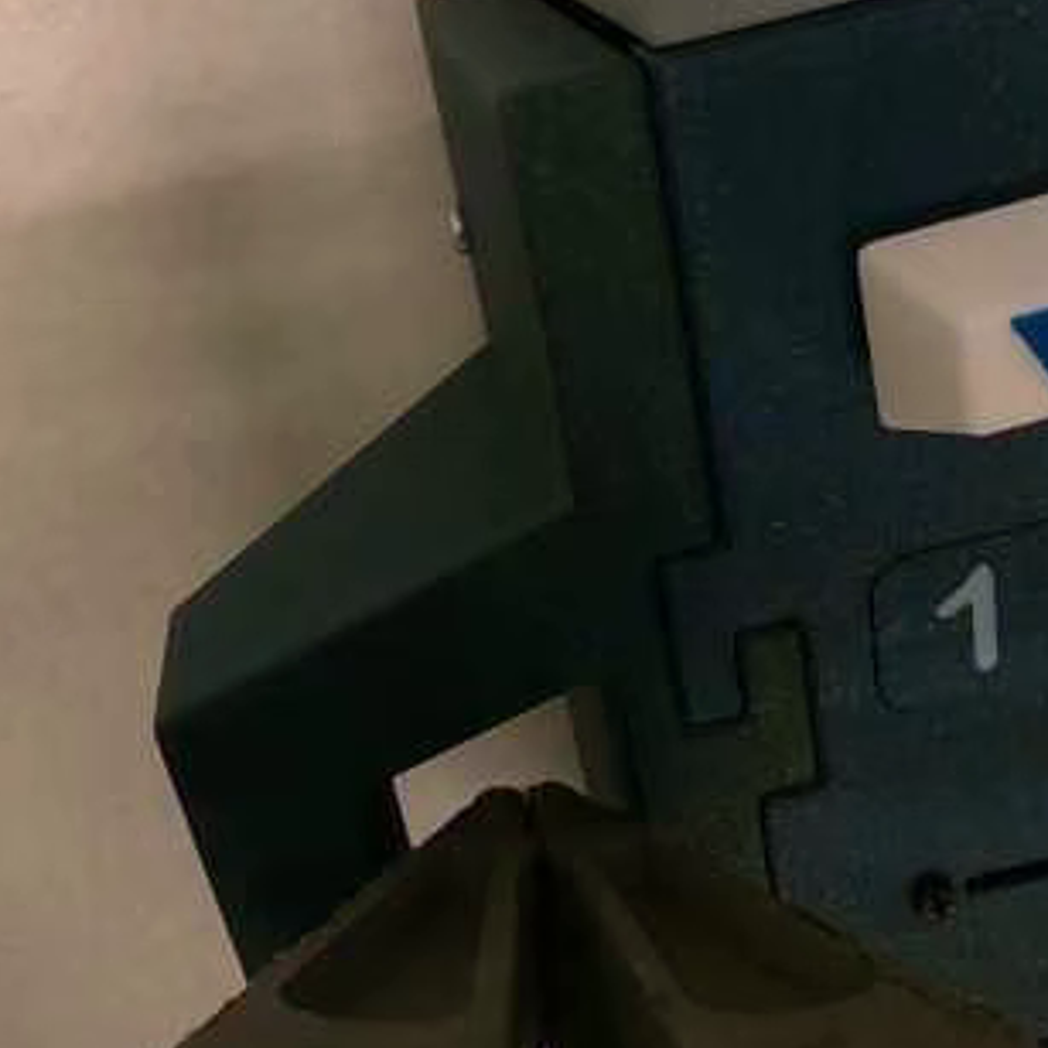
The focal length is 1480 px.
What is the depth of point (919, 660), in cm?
11.8
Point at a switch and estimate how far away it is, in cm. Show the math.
Position in the image: (1015, 302)
Endpoints: (988, 213), (1043, 418)
Size in pixels = √((1043 - 988)² + (418 - 213)²) = 212 px
True size ≈ 1.4 cm
Distance = focal length · true size / size in pixels = 1480 · 1.4 / 212 = 9.8 cm
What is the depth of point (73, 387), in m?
0.191
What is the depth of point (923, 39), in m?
0.095
